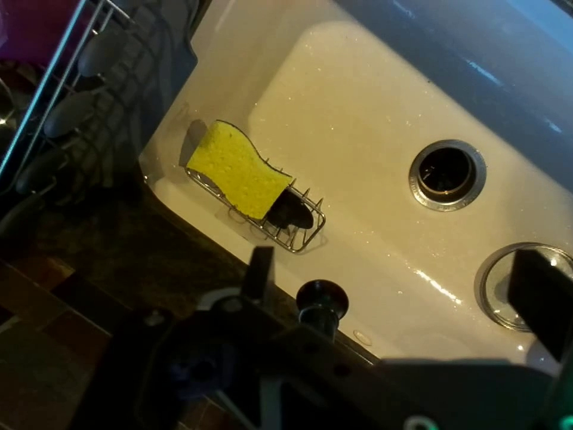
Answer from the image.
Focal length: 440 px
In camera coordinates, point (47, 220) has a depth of 21 in.
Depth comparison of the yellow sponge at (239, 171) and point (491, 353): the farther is point (491, 353).
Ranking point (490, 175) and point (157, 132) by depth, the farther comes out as point (490, 175).
